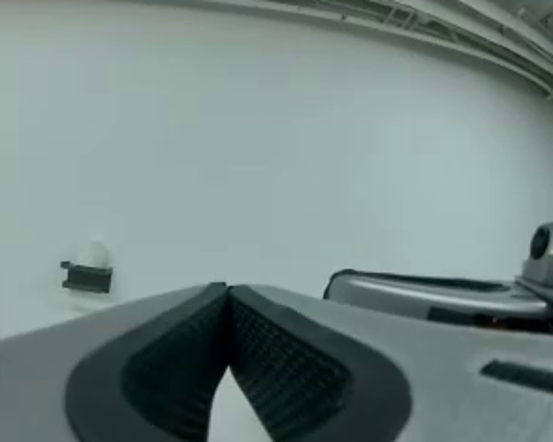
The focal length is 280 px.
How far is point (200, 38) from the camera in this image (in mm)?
1247

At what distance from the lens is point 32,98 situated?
3.131 feet

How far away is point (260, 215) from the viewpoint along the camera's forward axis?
122.5 centimetres

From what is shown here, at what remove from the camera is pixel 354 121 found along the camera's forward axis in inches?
56.87

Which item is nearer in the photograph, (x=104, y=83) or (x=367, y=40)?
(x=104, y=83)

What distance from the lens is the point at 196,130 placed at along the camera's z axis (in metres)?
1.19

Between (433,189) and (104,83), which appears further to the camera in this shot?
(433,189)

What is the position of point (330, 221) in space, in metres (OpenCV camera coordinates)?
(0.245, 0.003, 1.320)

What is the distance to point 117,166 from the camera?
105.9cm

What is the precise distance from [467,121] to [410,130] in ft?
1.92

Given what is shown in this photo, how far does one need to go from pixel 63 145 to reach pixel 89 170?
180 mm

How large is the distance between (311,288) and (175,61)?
1.25m

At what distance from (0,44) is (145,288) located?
154.4cm

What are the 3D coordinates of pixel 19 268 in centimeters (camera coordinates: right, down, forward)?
(-101.5, 25.2, 89.8)

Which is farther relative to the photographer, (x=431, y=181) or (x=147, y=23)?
(x=431, y=181)

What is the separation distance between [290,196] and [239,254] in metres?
0.34

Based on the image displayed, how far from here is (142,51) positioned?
1144 mm

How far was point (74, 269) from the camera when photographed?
0.91m

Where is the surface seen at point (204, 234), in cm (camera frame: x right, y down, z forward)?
(-29.2, 6.0, 114.5)

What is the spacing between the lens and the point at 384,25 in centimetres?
150.0

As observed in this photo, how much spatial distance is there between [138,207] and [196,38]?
0.94 metres
